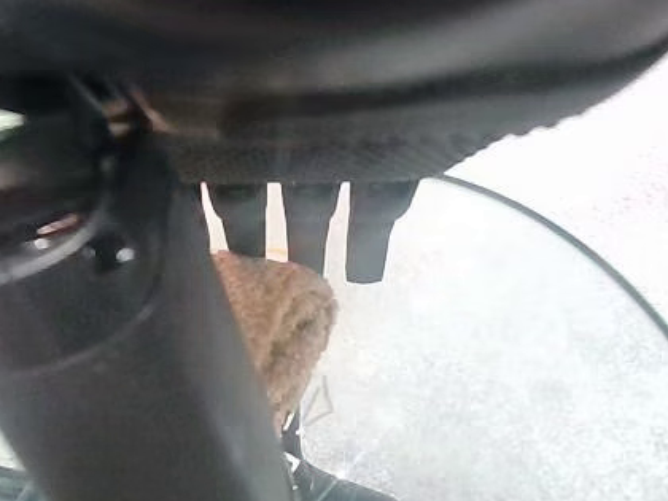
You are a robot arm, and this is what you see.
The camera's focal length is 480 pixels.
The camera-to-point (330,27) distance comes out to 5 cm.
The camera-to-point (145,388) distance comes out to 5 cm.
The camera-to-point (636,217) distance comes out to 59 cm.
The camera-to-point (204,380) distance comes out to 6 cm.
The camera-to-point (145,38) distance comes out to 5 cm.
